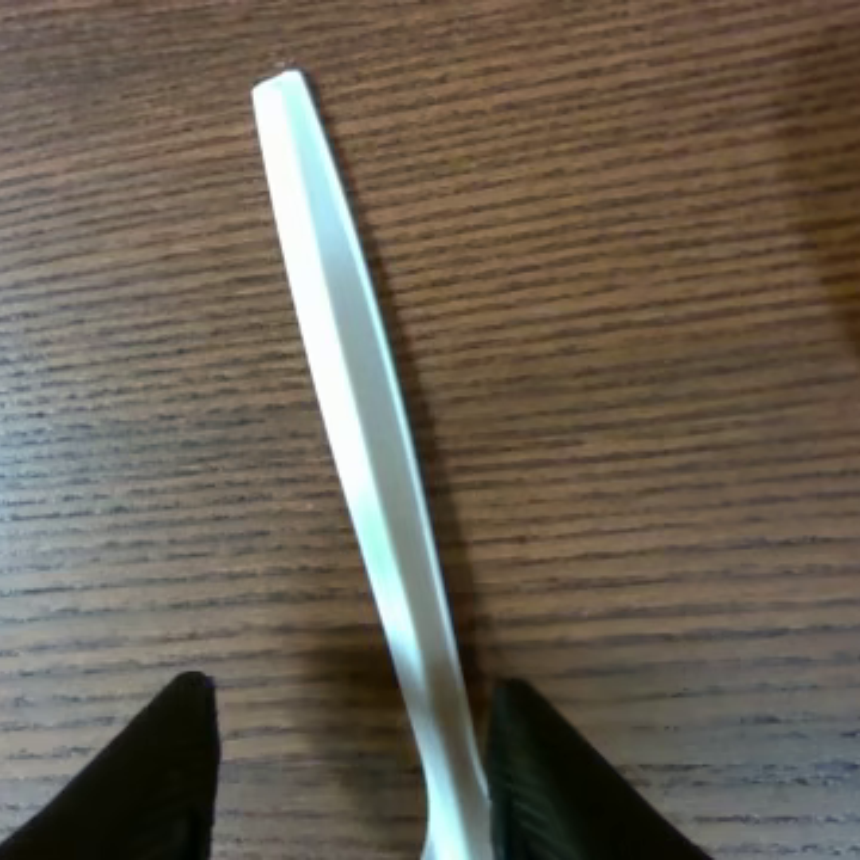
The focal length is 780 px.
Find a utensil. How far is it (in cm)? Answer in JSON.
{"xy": [345, 347], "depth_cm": 10.6}
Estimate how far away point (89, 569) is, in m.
0.11
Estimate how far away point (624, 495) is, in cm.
10.2
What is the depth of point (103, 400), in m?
0.11
